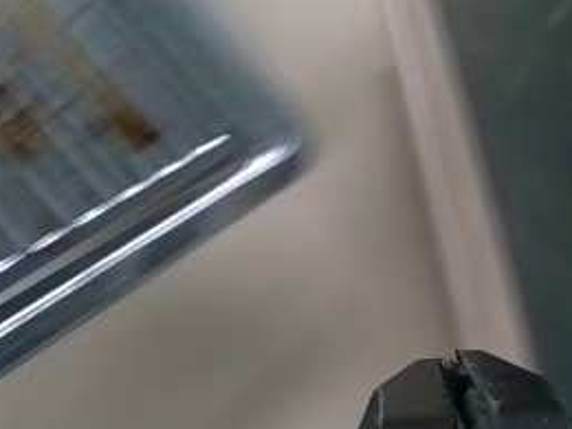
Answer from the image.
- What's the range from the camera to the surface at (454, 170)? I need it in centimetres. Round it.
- 27cm
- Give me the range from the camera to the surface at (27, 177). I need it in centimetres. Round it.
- 25cm
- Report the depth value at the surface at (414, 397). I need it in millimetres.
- 78mm
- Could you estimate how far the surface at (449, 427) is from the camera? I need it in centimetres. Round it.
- 7cm
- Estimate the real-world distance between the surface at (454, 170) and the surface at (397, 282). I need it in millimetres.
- 41mm
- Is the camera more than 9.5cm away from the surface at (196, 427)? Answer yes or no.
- yes
